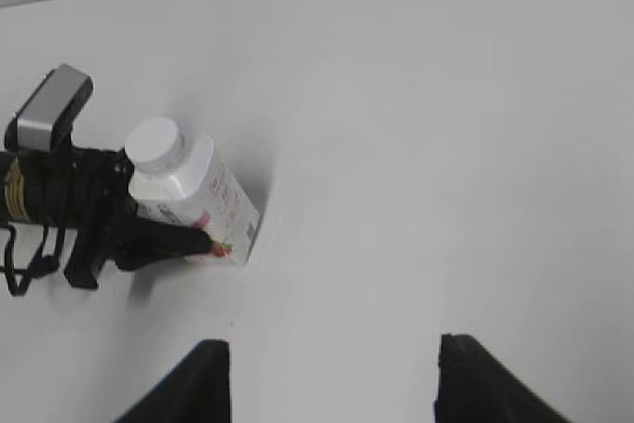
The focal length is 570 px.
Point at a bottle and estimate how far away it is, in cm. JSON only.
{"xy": [182, 186], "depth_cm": 39.7}
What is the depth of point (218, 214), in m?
0.427
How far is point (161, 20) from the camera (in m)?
0.669
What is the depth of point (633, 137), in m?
0.437
